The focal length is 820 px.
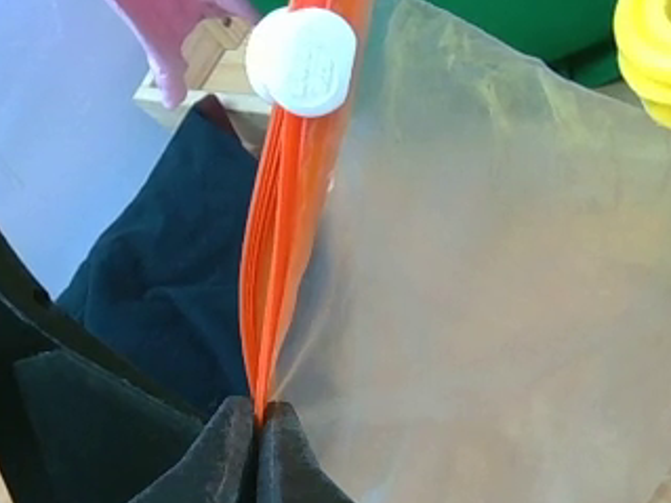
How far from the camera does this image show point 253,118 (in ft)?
2.093

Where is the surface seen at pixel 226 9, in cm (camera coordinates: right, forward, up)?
(-5.2, 39.5, 11.4)

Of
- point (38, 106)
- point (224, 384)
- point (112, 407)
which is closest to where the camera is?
point (112, 407)

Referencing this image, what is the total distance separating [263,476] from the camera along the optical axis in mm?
103

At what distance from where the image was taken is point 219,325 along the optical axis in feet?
1.653

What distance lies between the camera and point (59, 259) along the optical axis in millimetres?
778

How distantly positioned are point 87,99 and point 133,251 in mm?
272

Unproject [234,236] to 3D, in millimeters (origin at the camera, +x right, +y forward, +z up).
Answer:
(-67, 540, 9)

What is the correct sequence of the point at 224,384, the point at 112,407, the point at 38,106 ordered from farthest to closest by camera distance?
the point at 38,106, the point at 224,384, the point at 112,407

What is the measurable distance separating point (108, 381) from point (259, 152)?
1.613ft

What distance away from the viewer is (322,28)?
12.2 cm

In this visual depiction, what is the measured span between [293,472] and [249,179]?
18.68 inches

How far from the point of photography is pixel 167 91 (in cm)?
37.1

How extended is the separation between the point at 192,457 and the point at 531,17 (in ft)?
1.327

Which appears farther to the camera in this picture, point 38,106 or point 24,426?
point 38,106

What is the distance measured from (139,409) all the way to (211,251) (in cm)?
33.7

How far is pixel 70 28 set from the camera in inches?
28.27

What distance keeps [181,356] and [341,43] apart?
400 millimetres

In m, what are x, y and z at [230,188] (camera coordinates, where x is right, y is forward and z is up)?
(-0.072, 0.561, 0.042)

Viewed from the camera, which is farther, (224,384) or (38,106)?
(38,106)

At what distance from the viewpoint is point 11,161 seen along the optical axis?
72.2 centimetres

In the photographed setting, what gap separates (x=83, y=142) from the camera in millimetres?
756
